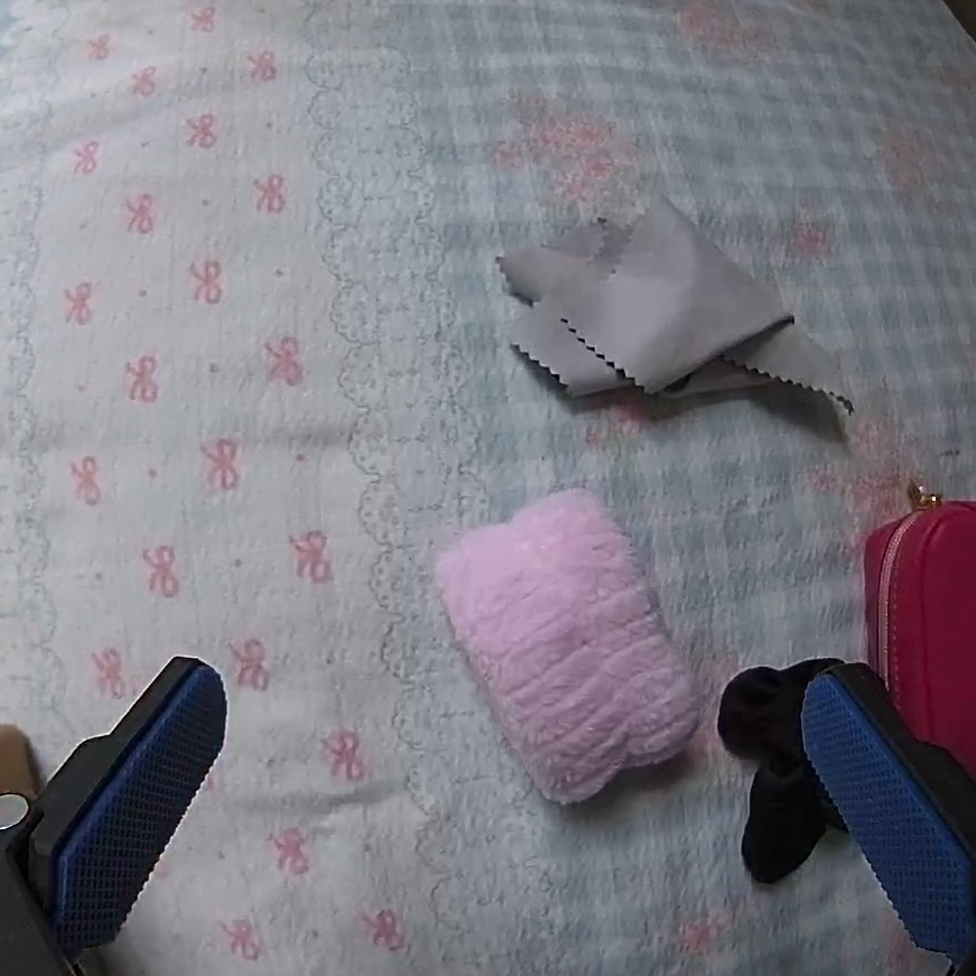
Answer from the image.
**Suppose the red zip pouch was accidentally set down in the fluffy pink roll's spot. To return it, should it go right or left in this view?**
right

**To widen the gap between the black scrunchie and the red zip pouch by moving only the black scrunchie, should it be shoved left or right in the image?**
left

